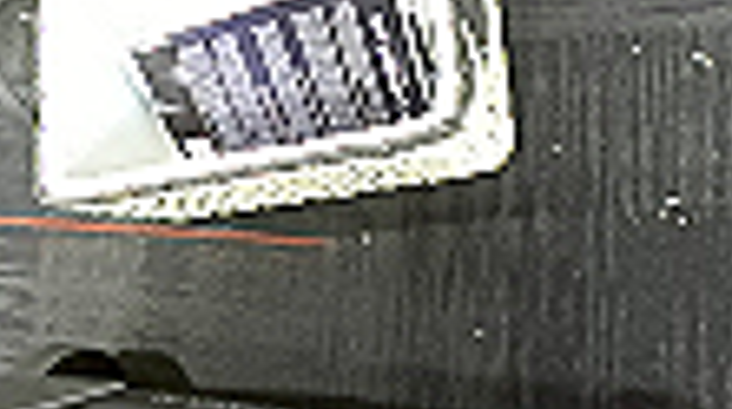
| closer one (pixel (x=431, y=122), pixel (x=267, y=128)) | pixel (x=431, y=122) |
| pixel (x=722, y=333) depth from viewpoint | 436 millimetres |
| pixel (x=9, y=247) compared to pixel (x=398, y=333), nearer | pixel (x=398, y=333) |
